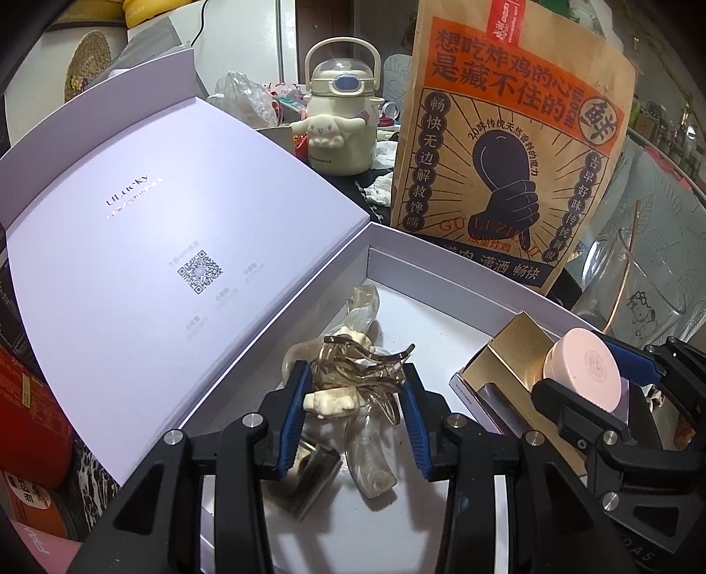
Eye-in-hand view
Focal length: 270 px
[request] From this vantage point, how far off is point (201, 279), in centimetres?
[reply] 12
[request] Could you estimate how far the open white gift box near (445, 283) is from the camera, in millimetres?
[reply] 182
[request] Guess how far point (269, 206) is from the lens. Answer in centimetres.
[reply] 15
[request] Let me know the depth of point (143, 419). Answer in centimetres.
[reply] 9
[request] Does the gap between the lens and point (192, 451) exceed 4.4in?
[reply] no
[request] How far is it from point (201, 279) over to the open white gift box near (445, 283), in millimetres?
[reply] 154
